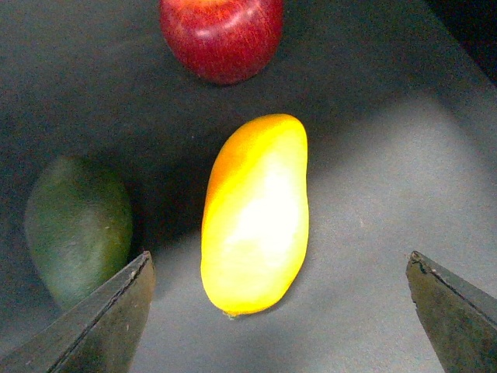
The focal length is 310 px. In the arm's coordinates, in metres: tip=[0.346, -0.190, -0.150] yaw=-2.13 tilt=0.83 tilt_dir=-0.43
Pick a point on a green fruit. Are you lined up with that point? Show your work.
Green fruit: pixel (78, 229)
Where the gripper would land if it went straight down: (279, 269)
Gap right in the image ≈ -0.107 m
Gap up in the image ≈ 0.019 m
Image right, in the arm's axes = (cos(yaw), sin(yaw)) = (cos(-2.13), sin(-2.13)) = (-0.531, -0.848)
Image up, in the arm's axes = (-sin(yaw), cos(yaw)) = (0.848, -0.531)
Move = gap right · image right + gap up · image up = -0.107 · (-0.531, -0.848) + 0.019 · (0.848, -0.531) = (0.073, 0.081) m
Target = tip + move = (0.346, -0.190) + (0.073, 0.081) = (0.419, -0.109) m
Distance to move = √(0.073² + 0.081²) = 0.109 m
Lined up (within 0.02 m)? 0.109 ≥ 0.02, so no
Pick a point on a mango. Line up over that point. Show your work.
Mango: pixel (255, 217)
Where the gripper would land if it went straight down: (279, 269)
Gap right in the image ≈ -0.012 m
Gap up in the image ≈ 0.025 m
Image right, in the arm's axes = (cos(yaw), sin(yaw)) = (cos(-2.13), sin(-2.13)) = (-0.531, -0.848)
Image up, in the arm's axes = (-sin(yaw), cos(yaw)) = (0.848, -0.531)
Move = gap right · image right + gap up · image up = -0.012 · (-0.531, -0.848) + 0.025 · (0.848, -0.531) = (0.028, -0.003) m
Target = tip + move = (0.346, -0.190) + (0.028, -0.003) = (0.374, -0.193) m
Distance to move = √(0.028² + (-0.003)²) = 0.028 m
Lined up before moving (within 0.02 m)? 0.028 ≥ 0.02, so no
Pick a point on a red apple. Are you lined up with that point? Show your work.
Red apple: pixel (222, 34)
Where the gripper would land if it went straight down: (279, 269)
Gap right in the image ≈ -0.030 m
Gap up in the image ≈ 0.127 m
Image right, in the arm's axes = (cos(yaw), sin(yaw)) = (cos(-2.13), sin(-2.13)) = (-0.531, -0.848)
Image up, in the arm's axes = (-sin(yaw), cos(yaw)) = (0.848, -0.531)
Move = gap right · image right + gap up · image up = -0.030 · (-0.531, -0.848) + 0.127 · (0.848, -0.531) = (0.124, -0.042) m
Target = tip + move = (0.346, -0.190) + (0.124, -0.042) = (0.470, -0.232) m
Distance to move = √(0.124² + (-0.042)²) = 0.131 m
Lined up (within 0.02 m)? 0.131 ≥ 0.02, so no
